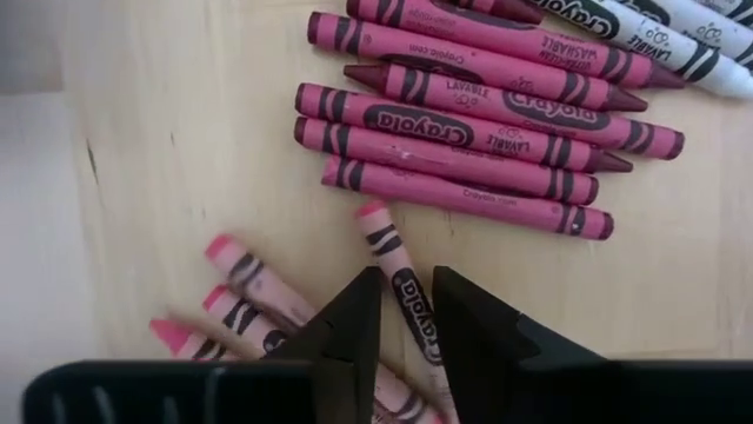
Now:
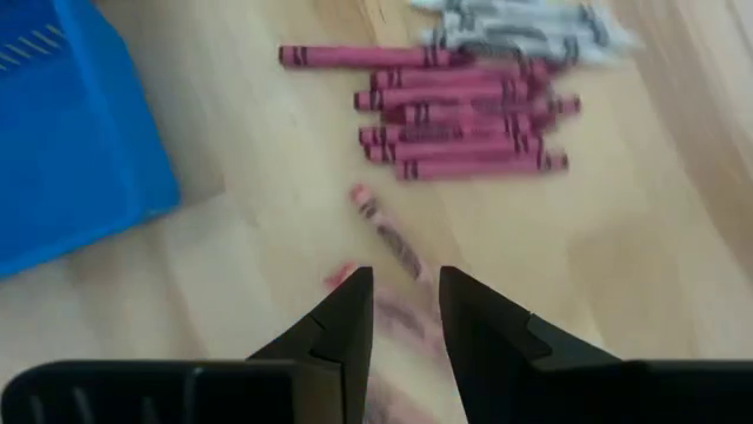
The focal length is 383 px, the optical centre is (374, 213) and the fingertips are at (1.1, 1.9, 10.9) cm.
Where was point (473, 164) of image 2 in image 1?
[460, 193]
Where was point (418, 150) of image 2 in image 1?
[384, 145]
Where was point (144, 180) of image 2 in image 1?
out of view
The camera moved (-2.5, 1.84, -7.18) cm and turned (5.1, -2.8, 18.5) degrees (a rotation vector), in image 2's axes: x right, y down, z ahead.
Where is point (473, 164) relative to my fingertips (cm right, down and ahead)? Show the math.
Same point in image 1: (460, 193)
Lens distortion: small
Without the rotation = (460, 193) rotated by (-5.1, 2.8, -18.5) degrees = (474, 197)
Shift in y = 197 - 164 = 33 px
Pixels from centre = 197 - 213 = -16 px
Depth = (focal length * move down - pixels from centre * move ahead) / shift = (383 * 1.84 - (-16) * (-7.18)) / 33 = (704.72 - 114.88) / 33 = 589.84 / 33 = 17.9 cm
Right of the camera = (x - centre x) * depth / focal length = (473 - 374) * 17.9 / 383 = 4.6 cm
Down from the camera = (y - centre y) * depth / focal length = (164 - 213) * 17.9 / 383 = -2.3 cm
Offset = (right, down, depth) - fingertips = (4.6, -2.3, 17.9) - (1.1, 1.9, 10.9) = (3.5, -4.2, 7.0) cm
Would the fingertips close on that exact spot? no
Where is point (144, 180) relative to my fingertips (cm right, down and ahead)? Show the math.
Same point in image 1: out of view, so can't triangulate
Depth by eye ~ 14.9 cm
Right of the camera = (x - centre x) * depth / focal length = (144 - 374) * 14.9 / 383 = -8.9 cm
Down from the camera = (y - centre y) * depth / focal length = (180 - 213) * 14.9 / 383 = -1.3 cm
Offset = (right, down, depth) - fingertips = (-8.9, -1.3, 14.9) - (1.1, 1.9, 10.9) = (-10.0, -3.2, 4.0) cm
Would the fingertips close on that exact spot? no
